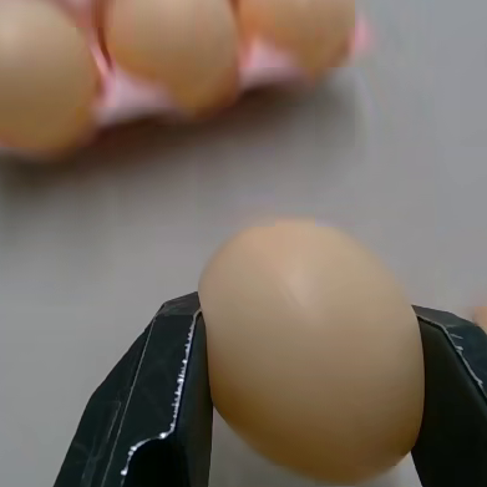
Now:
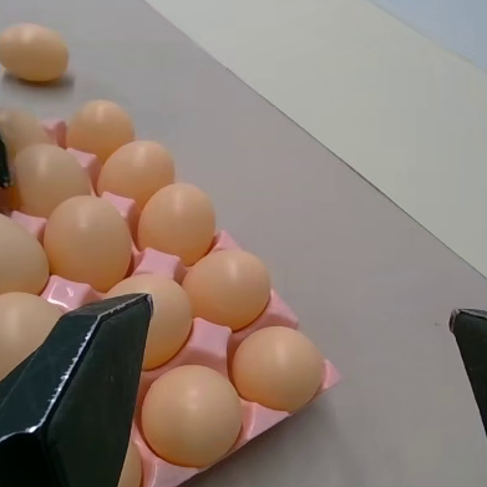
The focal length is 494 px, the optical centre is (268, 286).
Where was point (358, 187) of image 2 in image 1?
out of view
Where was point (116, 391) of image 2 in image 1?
on the gripper
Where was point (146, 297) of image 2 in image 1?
on the gripper
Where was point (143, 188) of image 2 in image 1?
out of view
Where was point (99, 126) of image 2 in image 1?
out of view
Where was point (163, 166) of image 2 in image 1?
out of view
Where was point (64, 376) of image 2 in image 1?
on the gripper
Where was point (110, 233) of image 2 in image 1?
out of view
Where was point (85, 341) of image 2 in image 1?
on the gripper
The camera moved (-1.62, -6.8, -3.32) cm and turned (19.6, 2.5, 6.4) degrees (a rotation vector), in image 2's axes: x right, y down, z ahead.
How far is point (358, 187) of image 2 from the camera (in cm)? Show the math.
In image 1: out of view, so can't triangulate
Depth ~ 38.7 cm
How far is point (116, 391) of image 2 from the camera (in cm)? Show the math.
In image 1: it moves with the camera, so can't triangulate
Depth ~ 7.8 cm
